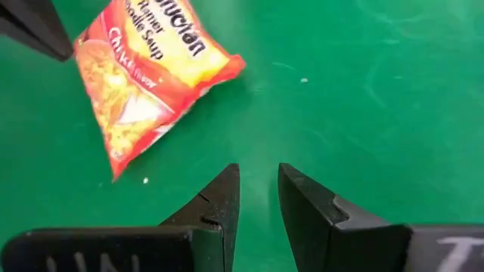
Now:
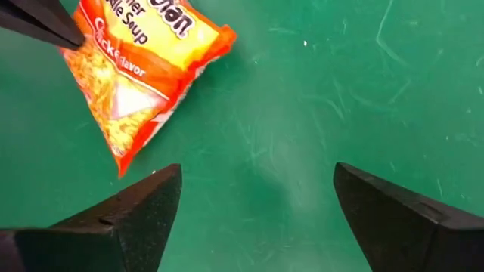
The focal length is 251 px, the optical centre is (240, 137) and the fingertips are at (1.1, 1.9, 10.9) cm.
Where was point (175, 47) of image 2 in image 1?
[187, 66]
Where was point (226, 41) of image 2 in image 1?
[234, 68]
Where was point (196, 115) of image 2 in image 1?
[195, 131]
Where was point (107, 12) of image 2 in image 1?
[128, 27]
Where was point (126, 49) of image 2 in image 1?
[141, 62]
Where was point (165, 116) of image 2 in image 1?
[166, 128]
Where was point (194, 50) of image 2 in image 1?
[204, 71]
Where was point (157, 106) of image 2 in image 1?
[161, 118]
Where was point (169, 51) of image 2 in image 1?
[180, 69]
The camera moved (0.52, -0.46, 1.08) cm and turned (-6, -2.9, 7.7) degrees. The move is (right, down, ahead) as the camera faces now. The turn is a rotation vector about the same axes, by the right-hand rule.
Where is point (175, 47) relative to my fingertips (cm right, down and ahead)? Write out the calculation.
In image 1: (187, 66)
Lens distortion: small
With the camera's turn undone = (187, 66) rotated by (6, 2.9, -7.7) degrees = (188, 45)
Shift in x = 188 - 175 = 13 px
Pixels from centre = 188 - 240 = -52 px
Depth = (focal length · move right - pixels from centre · move ahead) / shift = (251 · 0.52 - (-52) · 1.08) / 13 = (130.52 - (-56.16)) / 13 = 186.68 / 13 = 14.4 cm
Right of the camera = (x - centre x) · depth / focal length = (175 - 240) · 14.4 / 251 = -3.7 cm
Down from the camera = (y - centre y) · depth / focal length = (47 - 137) · 14.4 / 251 = -5.2 cm
Offset = (right, down, depth) - fingertips = (-3.7, -5.2, 14.4) - (1.1, 1.9, 10.9) = (-4.8, -7.1, 3.5) cm
Would closing now pinch that exact spot? no
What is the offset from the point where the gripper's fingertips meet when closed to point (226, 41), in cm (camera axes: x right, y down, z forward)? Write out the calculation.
In image 1: (234, 68)
Lens distortion: small
With the camera's turn undone = (234, 68) rotated by (6, 2.9, -7.7) degrees = (235, 40)
Shift in x = 235 - 226 = 9 px, too small to triangulate
Depth ≈ 14.0 cm
Right of the camera = (x - centre x) · depth / focal length = (226 - 240) · 14.0 / 251 = -0.8 cm
Down from the camera = (y - centre y) · depth / focal length = (41 - 137) · 14.0 / 251 = -5.4 cm
Offset = (right, down, depth) - fingertips = (-0.8, -5.4, 14.0) - (1.1, 1.9, 10.9) = (-1.9, -7.3, 3.1) cm
Would closing now pinch that exact spot? no
